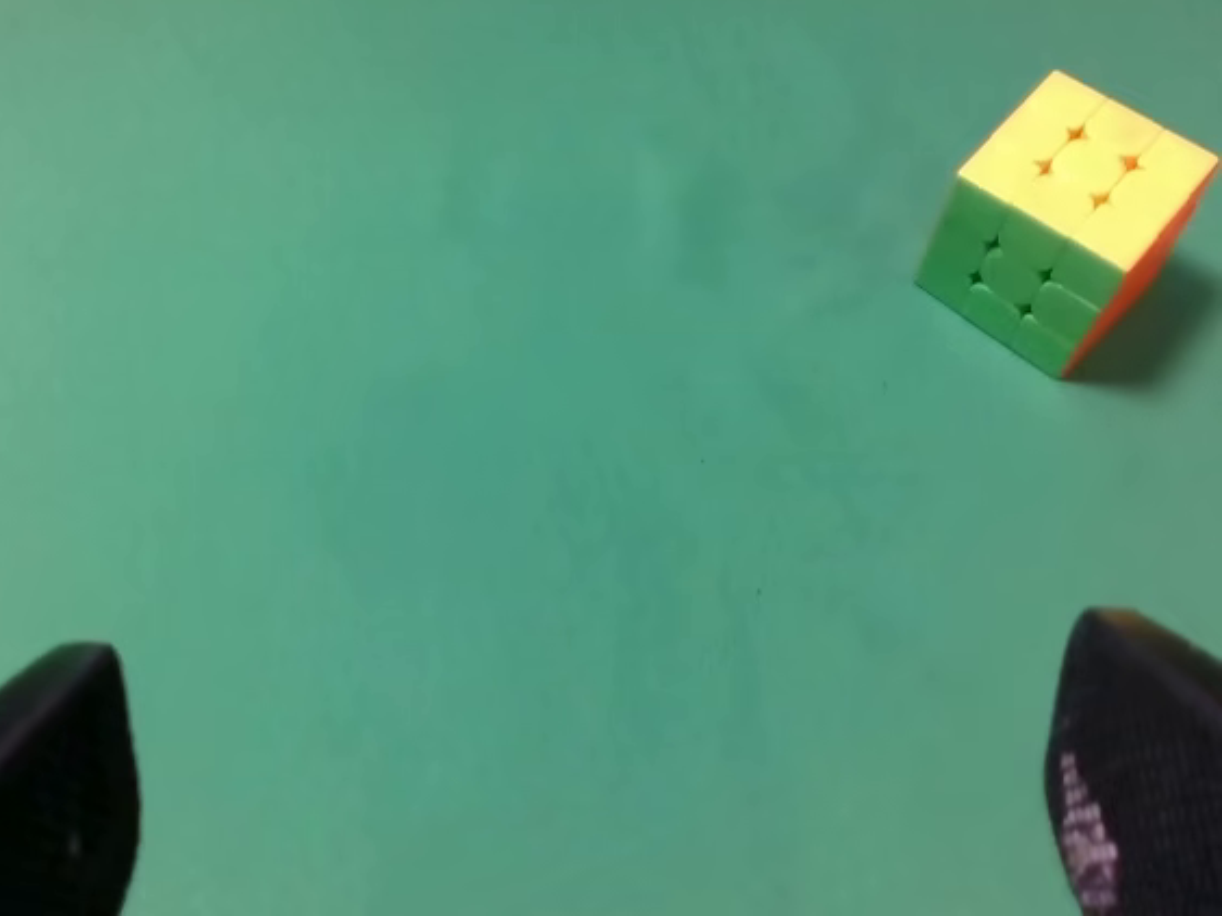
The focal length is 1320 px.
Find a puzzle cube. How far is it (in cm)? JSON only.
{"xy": [1064, 224], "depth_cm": 36.3}
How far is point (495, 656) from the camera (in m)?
0.380
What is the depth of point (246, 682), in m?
0.382
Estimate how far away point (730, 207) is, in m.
0.452
